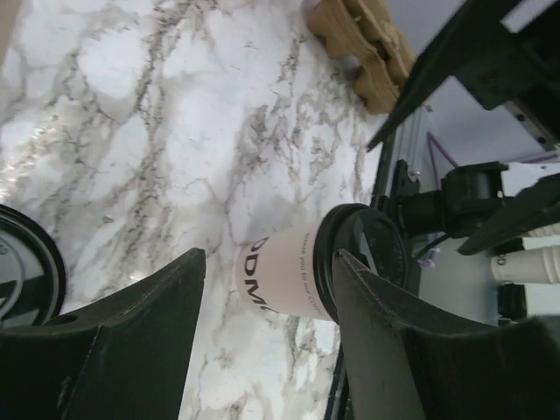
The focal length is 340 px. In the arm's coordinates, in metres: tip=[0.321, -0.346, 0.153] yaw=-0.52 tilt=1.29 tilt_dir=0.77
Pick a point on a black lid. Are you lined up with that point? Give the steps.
Black lid: pixel (31, 266)
Going straight down, the gripper lands at: (144, 283)
Error right in the image ≈ -0.069 m
Error up in the image ≈ 0.003 m
Image right, in the arm's axes = (cos(yaw), sin(yaw)) = (cos(-0.52), sin(-0.52)) = (0.868, -0.497)
Image up, in the arm's axes = (-sin(yaw), cos(yaw)) = (0.497, 0.868)
Move = error right * image right + error up * image up = -0.069 * (0.868, -0.497) + 0.003 * (0.497, 0.868) = (-0.058, 0.037) m
Target = tip + move = (0.321, -0.346) + (-0.058, 0.037) = (0.263, -0.309) m
Length of the move = sqrt((-0.058)^2 + 0.037^2) = 0.069 m
Lined up (within 0.02 m)? 0.069 >= 0.02, so no
